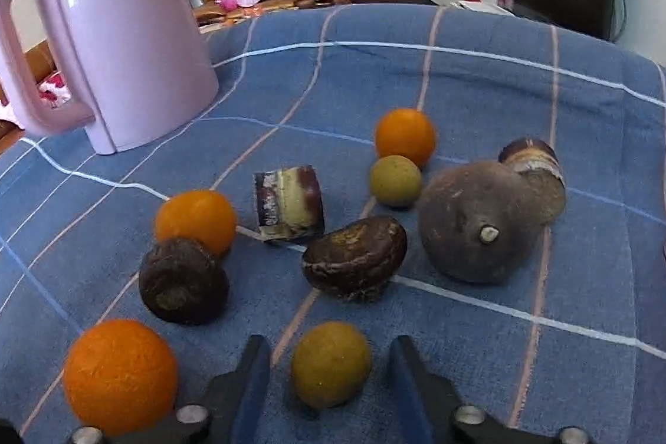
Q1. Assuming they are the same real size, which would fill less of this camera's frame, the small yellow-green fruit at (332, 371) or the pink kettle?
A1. the pink kettle

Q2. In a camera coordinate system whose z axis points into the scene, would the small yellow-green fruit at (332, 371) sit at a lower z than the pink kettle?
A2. yes

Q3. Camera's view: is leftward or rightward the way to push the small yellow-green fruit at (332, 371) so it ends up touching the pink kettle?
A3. leftward

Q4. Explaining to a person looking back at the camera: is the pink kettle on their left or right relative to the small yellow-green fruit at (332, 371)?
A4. right

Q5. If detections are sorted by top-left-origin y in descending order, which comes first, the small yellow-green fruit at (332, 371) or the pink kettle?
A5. the small yellow-green fruit

